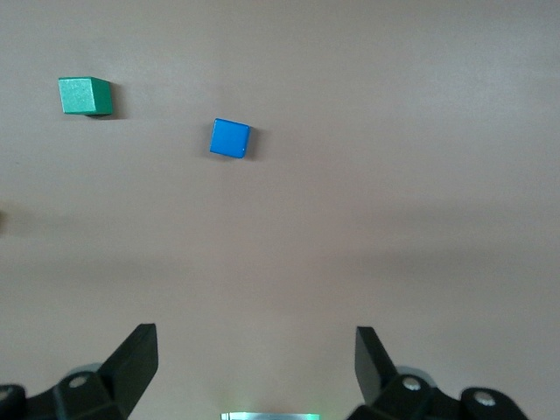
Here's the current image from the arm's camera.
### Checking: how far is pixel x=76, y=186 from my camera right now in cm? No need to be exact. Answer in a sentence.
It's about 56 centimeters away.

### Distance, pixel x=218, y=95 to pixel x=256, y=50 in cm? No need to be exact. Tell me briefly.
Roughly 9 centimeters in a straight line.

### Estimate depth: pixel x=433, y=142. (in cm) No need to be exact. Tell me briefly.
Approximately 54 centimeters.

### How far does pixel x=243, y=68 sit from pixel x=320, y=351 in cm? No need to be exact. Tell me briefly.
Estimated: 51 centimeters.

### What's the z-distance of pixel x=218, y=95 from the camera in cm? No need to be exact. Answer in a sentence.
Its depth is about 53 centimeters.

